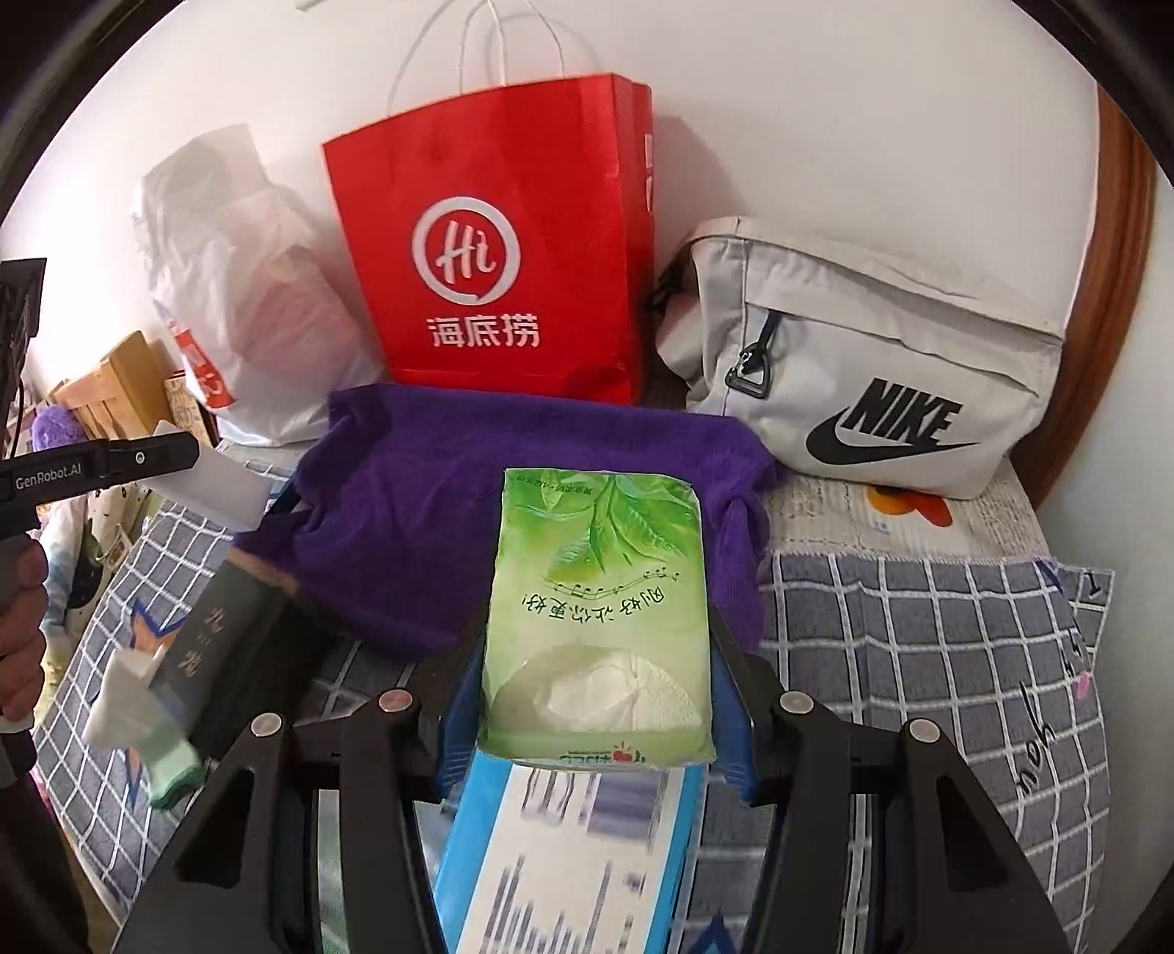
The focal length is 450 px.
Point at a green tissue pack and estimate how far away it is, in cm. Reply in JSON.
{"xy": [597, 588], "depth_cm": 9.8}
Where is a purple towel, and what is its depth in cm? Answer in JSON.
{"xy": [411, 507], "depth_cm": 31.4}
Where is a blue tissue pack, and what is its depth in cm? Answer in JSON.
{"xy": [571, 858], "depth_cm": 12.3}
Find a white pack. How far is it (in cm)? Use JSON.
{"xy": [231, 487], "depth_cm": 18.2}
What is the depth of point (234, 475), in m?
0.186
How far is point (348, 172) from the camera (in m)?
0.233
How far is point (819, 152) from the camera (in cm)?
25.8
